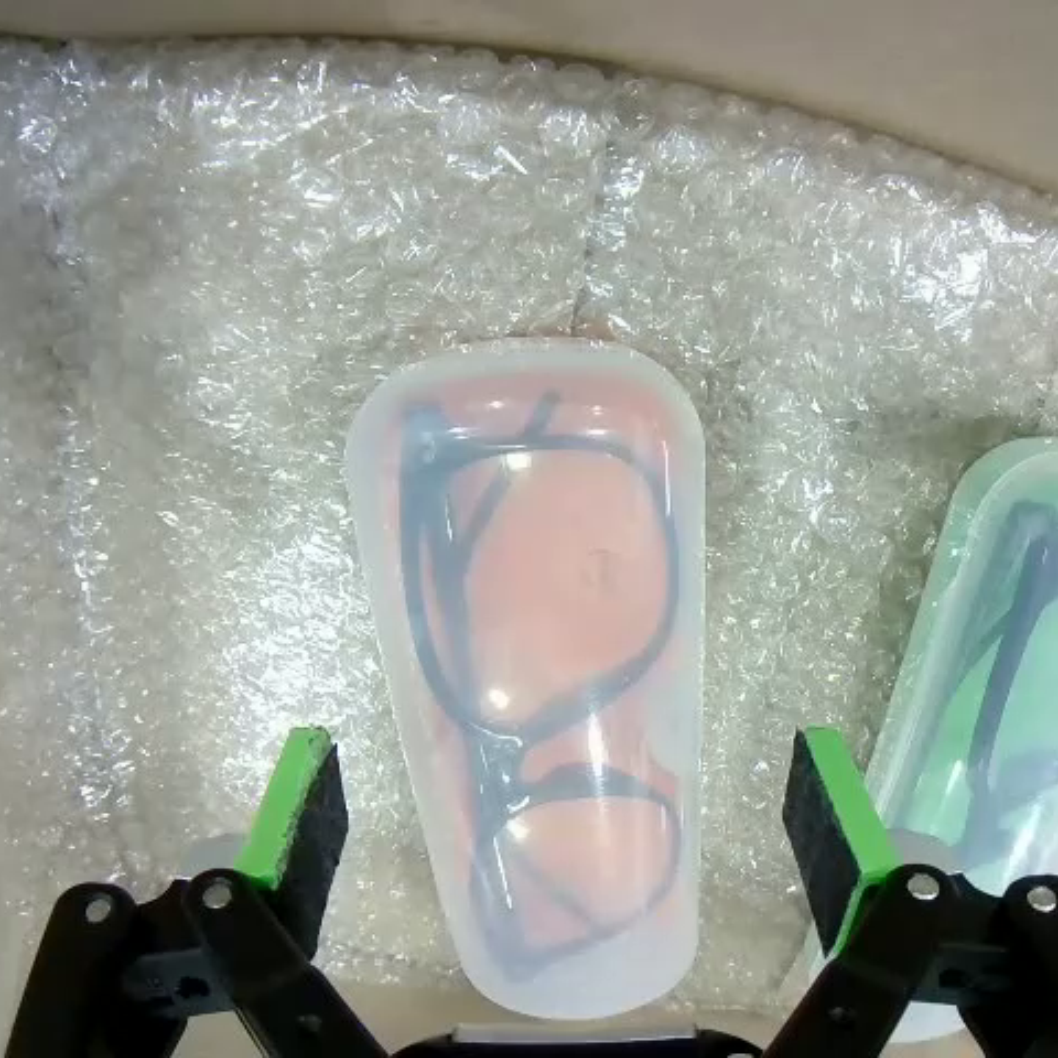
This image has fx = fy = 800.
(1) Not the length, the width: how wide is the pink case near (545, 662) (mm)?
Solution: 69 mm
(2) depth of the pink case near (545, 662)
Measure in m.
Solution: 0.163 m
